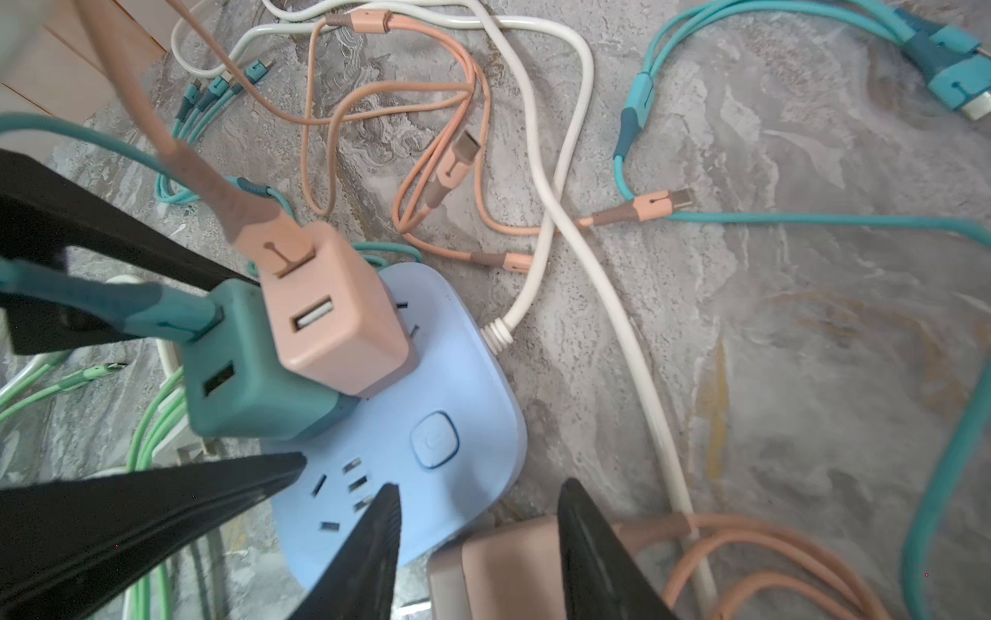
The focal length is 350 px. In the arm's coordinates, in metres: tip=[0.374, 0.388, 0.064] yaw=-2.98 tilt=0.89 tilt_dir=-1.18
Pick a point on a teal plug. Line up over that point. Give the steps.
Teal plug: at (249, 399)
Where the gripper would land: (482, 493)
Error right in the picture ≈ -0.051 m
Error up in the picture ≈ 0.023 m
Picture right, in the arm's axes = (cos(yaw), sin(yaw)) = (cos(-2.98), sin(-2.98)) = (-0.987, -0.161)
Picture up, in the arm's axes = (-sin(yaw), cos(yaw)) = (0.161, -0.987)
Move = error right × picture right + error up × picture up = -0.051 × (-0.987, -0.161) + 0.023 × (0.161, -0.987) = (0.054, -0.014) m
New position = tip + move = (0.374, 0.388) + (0.054, -0.014) = (0.428, 0.374) m
Length of the move = √(0.054² + (-0.014)²) = 0.056 m
Already lined up (within 0.02 m)? 0.056 ≥ 0.02, so no
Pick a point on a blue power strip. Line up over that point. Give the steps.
Blue power strip: at (435, 437)
Where the gripper would land: (482, 493)
Error right in the picture ≈ -0.016 m
Error up in the picture ≈ 0.016 m
Picture right, in the arm's axes = (cos(yaw), sin(yaw)) = (cos(-2.98), sin(-2.98)) = (-0.987, -0.161)
Picture up, in the arm's axes = (-sin(yaw), cos(yaw)) = (0.161, -0.987)
Move = error right × picture right + error up × picture up = -0.016 × (-0.987, -0.161) + 0.016 × (0.161, -0.987) = (0.018, -0.013) m
New position = tip + move = (0.374, 0.388) + (0.018, -0.013) = (0.392, 0.375) m
Length of the move = √(0.018² + (-0.013)²) = 0.022 m
Already lined up (within 0.02 m)? 0.022 ≥ 0.02, so no
